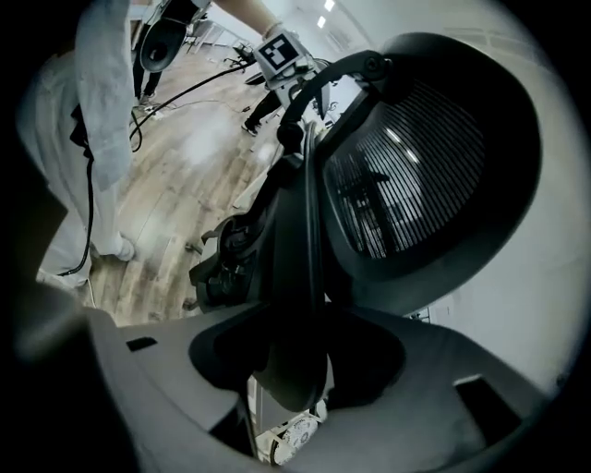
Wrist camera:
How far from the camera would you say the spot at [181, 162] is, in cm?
87.1 cm
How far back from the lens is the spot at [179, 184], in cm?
83.6 cm
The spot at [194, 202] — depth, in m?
0.905 m
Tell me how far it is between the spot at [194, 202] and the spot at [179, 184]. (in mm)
190 mm
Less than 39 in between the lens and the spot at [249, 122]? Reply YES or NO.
NO
